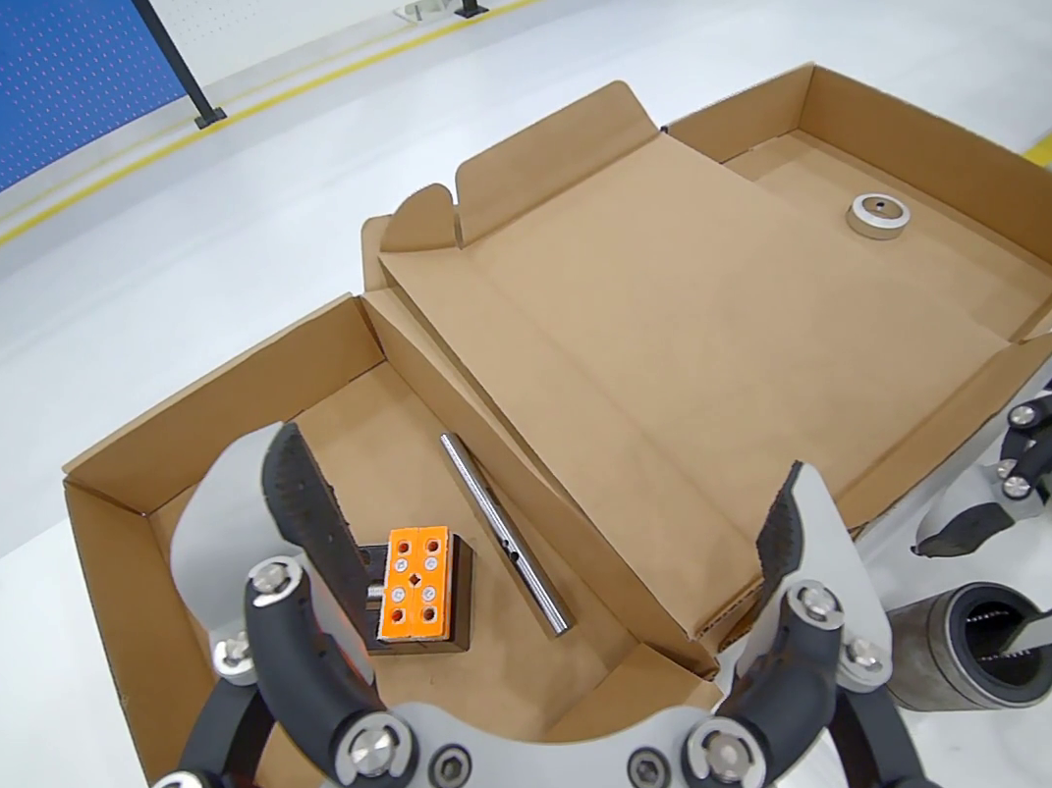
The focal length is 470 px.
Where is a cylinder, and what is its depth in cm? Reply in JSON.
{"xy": [953, 663], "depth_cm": 18.2}
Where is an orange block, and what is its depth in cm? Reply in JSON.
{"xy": [416, 609], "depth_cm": 23.1}
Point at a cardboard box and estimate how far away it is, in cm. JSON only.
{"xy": [669, 311], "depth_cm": 30.5}
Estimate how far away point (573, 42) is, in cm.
225.1
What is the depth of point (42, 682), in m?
0.273
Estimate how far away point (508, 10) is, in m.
2.524
